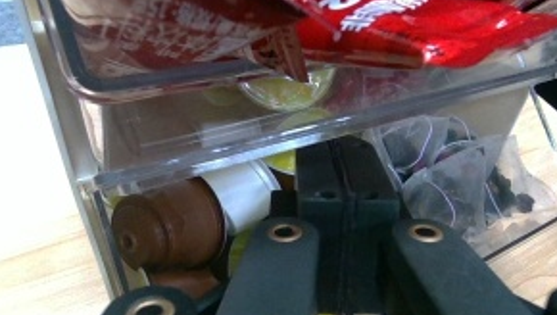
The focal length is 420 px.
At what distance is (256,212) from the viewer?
0.666ft

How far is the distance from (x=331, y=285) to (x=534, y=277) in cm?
28.7

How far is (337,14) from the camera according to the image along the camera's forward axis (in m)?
0.060

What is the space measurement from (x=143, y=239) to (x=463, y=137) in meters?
0.214

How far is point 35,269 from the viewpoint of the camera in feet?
0.802

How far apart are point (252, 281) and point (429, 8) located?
4.9 centimetres

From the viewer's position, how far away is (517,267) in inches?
11.95

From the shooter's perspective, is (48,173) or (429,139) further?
(48,173)

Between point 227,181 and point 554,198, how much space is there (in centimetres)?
21.6

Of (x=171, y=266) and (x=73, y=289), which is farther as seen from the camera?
(x=73, y=289)

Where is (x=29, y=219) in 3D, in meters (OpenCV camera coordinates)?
(-0.154, 0.039, 0.264)

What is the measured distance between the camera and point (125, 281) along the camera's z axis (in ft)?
0.500

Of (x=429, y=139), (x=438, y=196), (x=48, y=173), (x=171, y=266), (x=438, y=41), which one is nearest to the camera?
(x=438, y=41)

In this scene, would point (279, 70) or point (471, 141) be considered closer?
point (279, 70)

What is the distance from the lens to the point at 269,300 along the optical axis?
5.9 centimetres

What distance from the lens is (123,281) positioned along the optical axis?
0.150 metres

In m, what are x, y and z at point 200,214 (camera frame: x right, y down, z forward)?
(-0.034, 0.025, 0.187)

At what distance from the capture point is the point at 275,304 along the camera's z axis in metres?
0.058

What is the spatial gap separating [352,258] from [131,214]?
0.385 ft

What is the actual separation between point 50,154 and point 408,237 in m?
0.289

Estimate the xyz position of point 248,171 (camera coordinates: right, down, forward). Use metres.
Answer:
(-0.014, 0.007, 0.197)

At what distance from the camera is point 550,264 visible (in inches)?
12.28

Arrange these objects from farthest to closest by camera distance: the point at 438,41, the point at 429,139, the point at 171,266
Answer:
the point at 429,139
the point at 171,266
the point at 438,41
